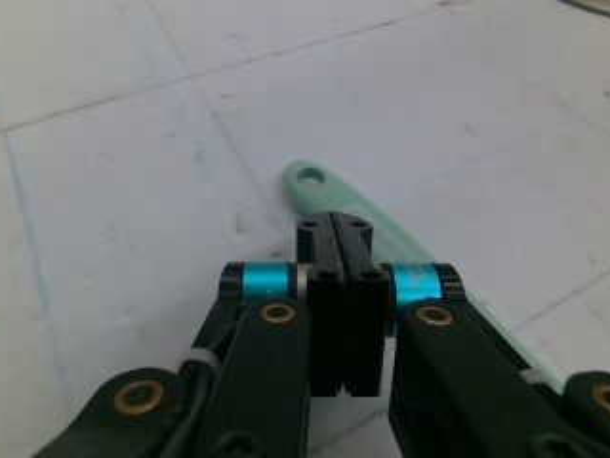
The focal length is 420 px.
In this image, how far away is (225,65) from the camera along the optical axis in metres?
0.155

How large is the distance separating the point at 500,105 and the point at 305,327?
0.134 m

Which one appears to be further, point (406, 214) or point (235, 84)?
point (235, 84)

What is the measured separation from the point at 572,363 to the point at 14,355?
13.7 cm

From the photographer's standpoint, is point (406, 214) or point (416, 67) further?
point (416, 67)

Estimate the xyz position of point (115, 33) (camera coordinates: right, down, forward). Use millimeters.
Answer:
(-75, -77, 160)

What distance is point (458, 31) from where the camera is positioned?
0.595 ft

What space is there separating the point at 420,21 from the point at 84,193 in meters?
0.154

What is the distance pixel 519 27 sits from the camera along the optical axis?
0.612 ft

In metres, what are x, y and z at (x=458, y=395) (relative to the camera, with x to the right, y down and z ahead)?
(0.019, 0.020, 0.051)

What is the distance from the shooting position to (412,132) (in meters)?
0.146

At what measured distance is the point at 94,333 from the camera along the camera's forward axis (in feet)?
0.325

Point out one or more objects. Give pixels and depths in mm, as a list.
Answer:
- handle (315, 186): 128 mm

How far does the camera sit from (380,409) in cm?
9.4

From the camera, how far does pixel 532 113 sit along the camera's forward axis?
6.18 inches

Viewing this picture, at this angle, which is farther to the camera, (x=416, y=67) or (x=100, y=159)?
(x=416, y=67)

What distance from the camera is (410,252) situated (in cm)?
10.8

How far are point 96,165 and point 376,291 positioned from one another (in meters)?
0.098
